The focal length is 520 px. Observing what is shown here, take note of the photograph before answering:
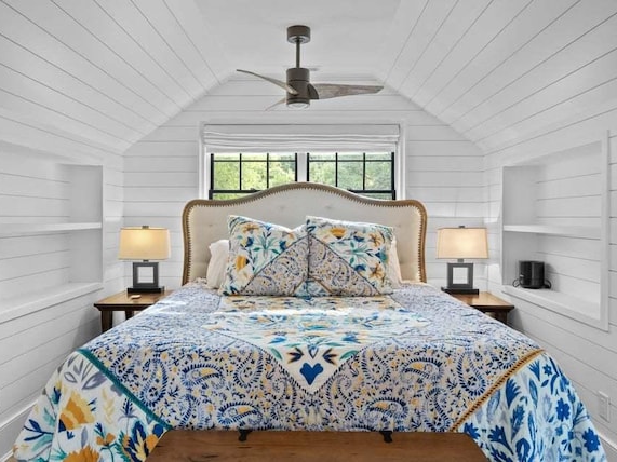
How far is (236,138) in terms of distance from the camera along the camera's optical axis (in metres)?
4.27

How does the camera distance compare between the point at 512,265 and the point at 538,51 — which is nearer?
the point at 538,51

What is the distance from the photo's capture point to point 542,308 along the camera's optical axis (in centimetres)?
324

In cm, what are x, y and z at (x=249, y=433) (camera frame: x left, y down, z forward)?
(19, 65, 169)

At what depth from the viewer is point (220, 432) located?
1.70 metres

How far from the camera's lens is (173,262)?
425 centimetres

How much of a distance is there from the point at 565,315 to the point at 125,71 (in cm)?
287

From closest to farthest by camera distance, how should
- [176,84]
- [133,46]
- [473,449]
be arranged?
[473,449], [133,46], [176,84]

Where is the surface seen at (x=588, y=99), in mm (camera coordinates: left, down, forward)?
(-1362, -639, 2554)

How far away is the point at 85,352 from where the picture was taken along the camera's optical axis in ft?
6.10

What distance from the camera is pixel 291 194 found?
4.09 meters

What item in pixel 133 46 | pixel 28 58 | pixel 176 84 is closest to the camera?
pixel 28 58

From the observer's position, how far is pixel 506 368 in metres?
1.81

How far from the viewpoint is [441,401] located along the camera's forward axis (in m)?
1.77

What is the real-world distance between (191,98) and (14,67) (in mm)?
1870

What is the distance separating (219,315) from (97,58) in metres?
1.47

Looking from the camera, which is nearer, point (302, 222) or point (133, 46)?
point (133, 46)

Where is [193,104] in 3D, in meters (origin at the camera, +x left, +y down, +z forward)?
(0.93, -1.03, 4.25)

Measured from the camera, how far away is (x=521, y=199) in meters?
3.79

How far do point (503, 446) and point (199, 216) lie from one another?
9.35 ft

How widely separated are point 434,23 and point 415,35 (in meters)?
0.28

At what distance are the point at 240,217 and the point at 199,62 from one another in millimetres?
1099

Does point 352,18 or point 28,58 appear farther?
point 352,18
